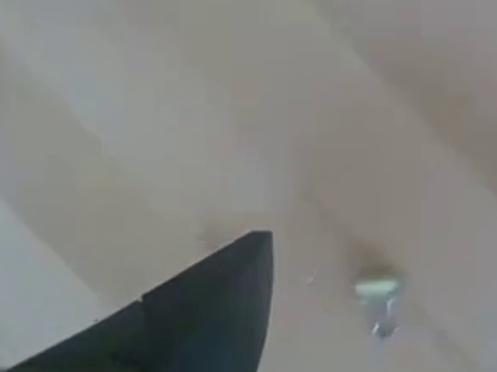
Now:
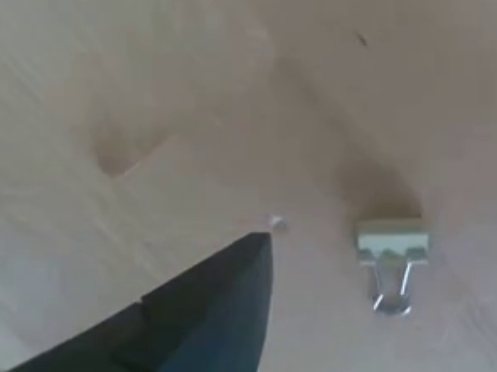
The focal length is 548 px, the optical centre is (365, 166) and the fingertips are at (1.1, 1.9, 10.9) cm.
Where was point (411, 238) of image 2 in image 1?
[390, 283]
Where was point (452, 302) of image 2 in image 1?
[426, 330]
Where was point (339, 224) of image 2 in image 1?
[344, 280]
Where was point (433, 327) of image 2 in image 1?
[413, 349]
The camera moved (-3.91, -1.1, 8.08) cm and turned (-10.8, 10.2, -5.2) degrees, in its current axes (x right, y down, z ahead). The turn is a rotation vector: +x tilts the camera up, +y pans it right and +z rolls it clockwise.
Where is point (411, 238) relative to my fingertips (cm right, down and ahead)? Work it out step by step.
Match in image 1: (390, 283)
Lens distortion: small
With the camera's turn undone = (390, 283) rotated by (10.8, -10.2, 5.2) degrees = (286, 176)
Disparity in x = 286 − 411 = -125 px
Pixels from centre = 286 − 365 = -79 px
Depth = (focal length × move right − pixels from centre × move ahead) ÷ disparity = (548 × (-3.91) − (-79) × 8.08) ÷ (-125) = (-2142.68 − (-638.32)) ÷ (-125) = -1504.36 ÷ (-125) = 12.0 cm
Right of the camera = (x − centre x) × depth ÷ focal length = (411 − 365) × 12.0 ÷ 548 = 1.0 cm
Down from the camera = (y − centre y) × depth ÷ focal length = (238 − 166) × 12.0 ÷ 548 = 1.6 cm
From the fingertips = (right, down, depth) − fingertips = (1.0, 1.6, 12.0) − (1.1, 1.9, 10.9) = (-0.1, -0.3, 1.1) cm
Would the fingertips close on that exact spot? maybe
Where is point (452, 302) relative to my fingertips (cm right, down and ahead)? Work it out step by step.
Match in image 1: (426, 330)
Lens distortion: small
With the camera's turn undone = (426, 330) rotated by (10.8, -10.2, 5.2) degrees = (318, 222)
Disparity in x = 318 − 452 = -134 px
Pixels from centre = 318 − 365 = -47 px
Depth = (focal length × move right − pixels from centre × move ahead) ÷ disparity = (548 × (-3.91) − (-47) × 8.08) ÷ (-134) = (-2142.68 − (-379.76)) ÷ (-134) = -1762.92 ÷ (-134) = 13.2 cm
Right of the camera = (x − centre x) × depth ÷ focal length = (452 − 365) × 13.2 ÷ 548 = 2.1 cm
Down from the camera = (y − centre y) × depth ÷ focal length = (302 − 166) × 13.2 ÷ 548 = 3.3 cm
From the fingertips = (right, down, depth) − fingertips = (2.1, 3.3, 13.2) − (1.1, 1.9, 10.9) = (1.0, 1.4, 2.3) cm
Would the fingertips close on that exact spot? no
